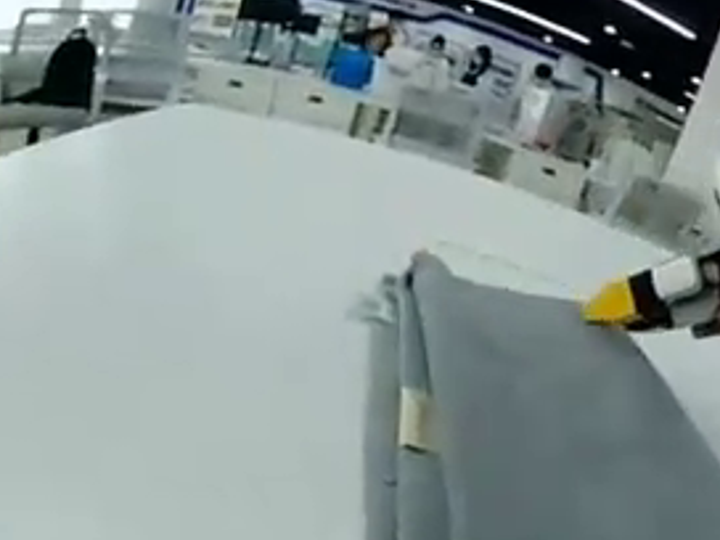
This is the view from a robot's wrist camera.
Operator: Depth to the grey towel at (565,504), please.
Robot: ~19.0 centimetres
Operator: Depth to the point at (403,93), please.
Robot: ~276.7 centimetres
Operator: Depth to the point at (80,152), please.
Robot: ~56.2 centimetres
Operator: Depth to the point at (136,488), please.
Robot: ~16.7 centimetres
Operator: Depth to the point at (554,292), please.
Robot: ~51.0 centimetres
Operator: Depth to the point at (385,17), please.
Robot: ~589.2 centimetres
